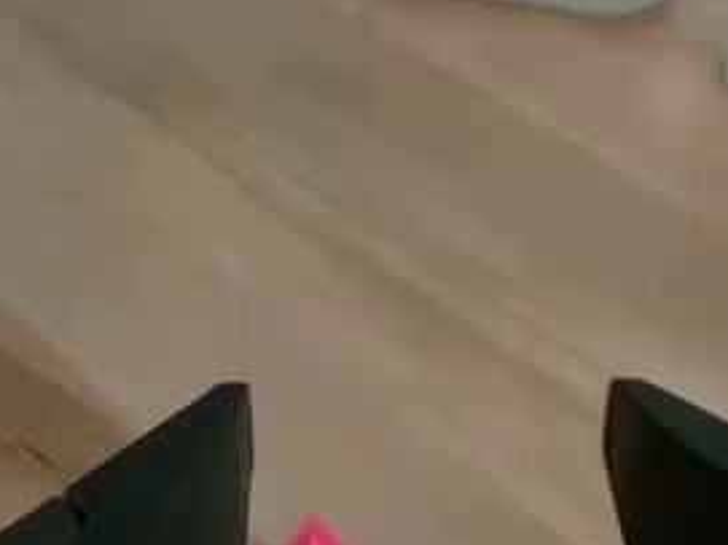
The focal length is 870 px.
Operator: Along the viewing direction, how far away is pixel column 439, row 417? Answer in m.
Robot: Its depth is about 0.210 metres.
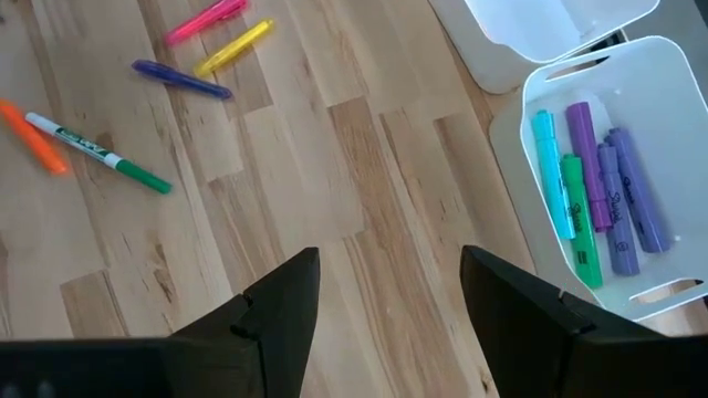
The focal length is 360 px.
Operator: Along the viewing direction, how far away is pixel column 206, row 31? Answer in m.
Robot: Its depth is about 0.333 metres.
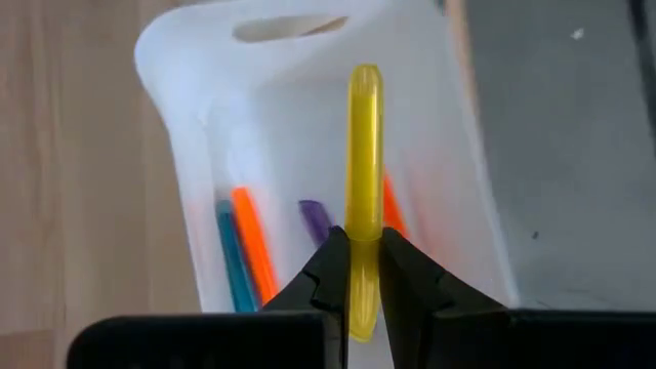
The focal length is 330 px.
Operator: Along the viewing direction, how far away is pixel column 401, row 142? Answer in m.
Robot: Its depth is about 0.212 metres.
